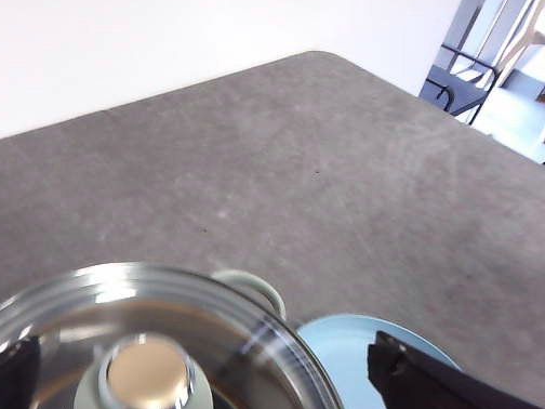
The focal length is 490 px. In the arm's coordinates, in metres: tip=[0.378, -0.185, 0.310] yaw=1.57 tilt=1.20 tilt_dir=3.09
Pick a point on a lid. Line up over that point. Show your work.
Lid: pixel (159, 355)
Spot straight below the gripper: below the image
Offset right in the image ≈ -0.014 m
Offset up in the image ≈ 0.071 m
Image right, in the arm's axes = (cos(yaw), sin(yaw)) = (cos(1.57), sin(1.57)) = (0.001, 1.000)
Image up, in the arm's axes = (-sin(yaw), cos(yaw)) = (-1.000, 0.001)
Move = offset right × image right + offset up × image up = -0.014 × (0.001, 1.000) + 0.071 × (-1.000, 0.001) = (-0.071, -0.014) m
Goal = tip + move = (0.378, -0.185) + (-0.071, -0.014) = (0.307, -0.199) m
Length of the move = √((-0.071)² + (-0.014)²) = 0.072 m
Lined up to begin with (within 0.02 m)? 0.072 ≥ 0.02, so no
